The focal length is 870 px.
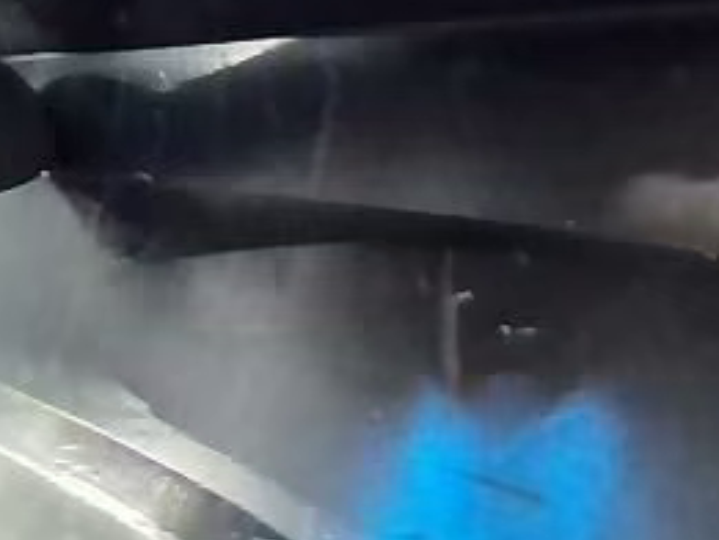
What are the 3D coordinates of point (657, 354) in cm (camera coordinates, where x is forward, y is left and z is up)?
(9.4, -3.1, -0.9)

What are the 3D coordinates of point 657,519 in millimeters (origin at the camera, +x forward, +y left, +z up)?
(91, -30, -25)

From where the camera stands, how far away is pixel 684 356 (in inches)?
3.65

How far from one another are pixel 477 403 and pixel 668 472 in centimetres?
2.1

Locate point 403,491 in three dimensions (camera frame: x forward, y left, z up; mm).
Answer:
(106, -5, -26)

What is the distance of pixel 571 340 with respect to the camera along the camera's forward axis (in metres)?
0.098

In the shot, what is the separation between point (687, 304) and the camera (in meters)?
0.094

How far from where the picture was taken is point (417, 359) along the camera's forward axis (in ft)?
0.353

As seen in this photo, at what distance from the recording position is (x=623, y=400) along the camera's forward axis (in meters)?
0.095

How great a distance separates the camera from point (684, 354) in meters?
0.093

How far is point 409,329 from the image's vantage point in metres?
0.108

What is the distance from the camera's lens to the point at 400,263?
0.359 feet

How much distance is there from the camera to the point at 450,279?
0.107 meters
